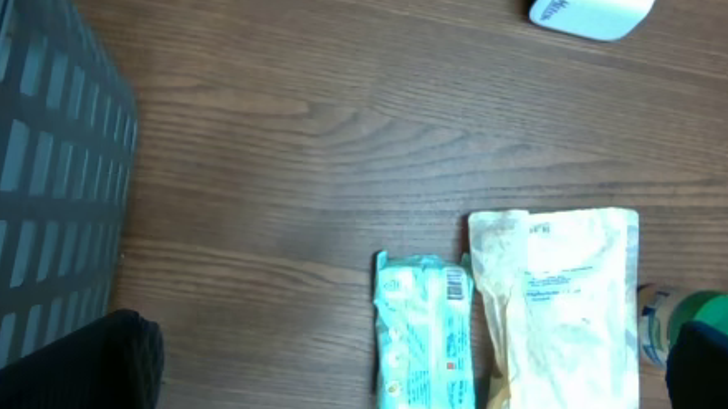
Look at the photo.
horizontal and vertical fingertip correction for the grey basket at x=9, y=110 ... Left 138 mm, up 5 mm
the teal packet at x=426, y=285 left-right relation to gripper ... Right
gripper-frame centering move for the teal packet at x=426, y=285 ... Right 11 mm, down 194 mm
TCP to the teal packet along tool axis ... 247 mm
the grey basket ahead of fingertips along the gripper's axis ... 101 mm
